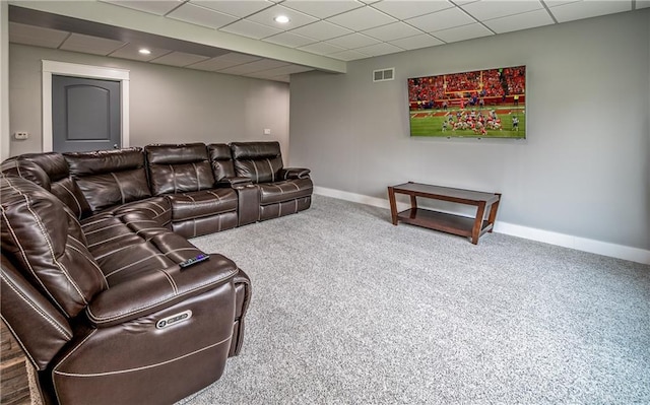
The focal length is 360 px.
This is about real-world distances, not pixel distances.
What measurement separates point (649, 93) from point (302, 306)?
3741 mm

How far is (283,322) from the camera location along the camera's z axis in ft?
7.54

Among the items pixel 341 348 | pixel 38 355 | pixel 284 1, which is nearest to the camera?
pixel 38 355

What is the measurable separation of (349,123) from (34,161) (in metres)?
4.37

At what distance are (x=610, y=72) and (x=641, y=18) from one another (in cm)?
49

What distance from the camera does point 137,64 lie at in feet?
20.0

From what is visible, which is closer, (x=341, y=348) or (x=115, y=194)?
(x=341, y=348)

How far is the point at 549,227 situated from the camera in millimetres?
4105

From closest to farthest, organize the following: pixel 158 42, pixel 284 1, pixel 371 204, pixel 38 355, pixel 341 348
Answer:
pixel 38 355 → pixel 341 348 → pixel 284 1 → pixel 158 42 → pixel 371 204

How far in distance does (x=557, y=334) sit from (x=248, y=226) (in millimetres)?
3303

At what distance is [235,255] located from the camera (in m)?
3.48

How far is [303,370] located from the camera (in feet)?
6.03

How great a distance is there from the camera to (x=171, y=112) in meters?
6.60

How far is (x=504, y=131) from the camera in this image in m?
4.22

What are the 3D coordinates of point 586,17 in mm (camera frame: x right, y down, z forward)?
(2619, -1851, 3590)

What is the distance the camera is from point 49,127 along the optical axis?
5289mm

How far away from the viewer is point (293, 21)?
3900 millimetres

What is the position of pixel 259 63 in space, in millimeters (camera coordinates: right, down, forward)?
(-1098, -2332, 6008)

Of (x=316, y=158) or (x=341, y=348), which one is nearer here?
(x=341, y=348)

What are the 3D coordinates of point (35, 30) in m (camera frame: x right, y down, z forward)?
(-3.54, -2.09, 4.37)

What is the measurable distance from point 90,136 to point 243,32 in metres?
3.22

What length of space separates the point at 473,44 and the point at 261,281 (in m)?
3.85

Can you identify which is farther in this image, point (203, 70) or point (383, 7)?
point (203, 70)
